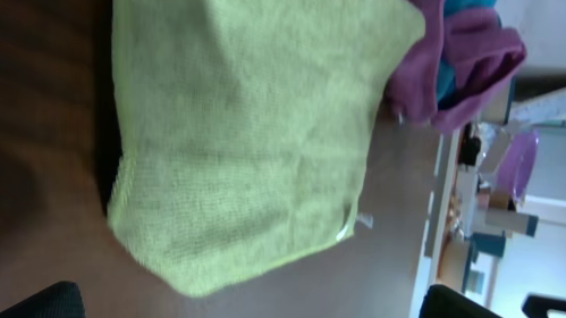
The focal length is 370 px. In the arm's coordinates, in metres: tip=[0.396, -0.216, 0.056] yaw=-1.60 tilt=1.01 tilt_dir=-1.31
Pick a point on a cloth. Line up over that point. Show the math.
Cloth: pixel (480, 47)
Going straight down, the gripper lands at: (90, 242)
Gap right in the picture ≈ 0.395 m
Gap up in the picture ≈ 0.102 m
Picture right, in the arm's axes = (cos(yaw), sin(yaw)) = (cos(-1.60), sin(-1.60)) = (-0.029, -1.000)
Picture up, in the arm's axes = (-sin(yaw), cos(yaw)) = (1.000, -0.029)
Move = gap right × picture right + gap up × picture up = 0.395 × (-0.029, -1.000) + 0.102 × (1.000, -0.029) = (0.091, -0.398) m
Goal = tip + move = (0.396, -0.216) + (0.091, -0.398) = (0.487, -0.614) m
Length of the move = √(0.091² + (-0.398)²) = 0.408 m
Lined up to begin with (within 0.02 m)? 0.408 ≥ 0.02, so no
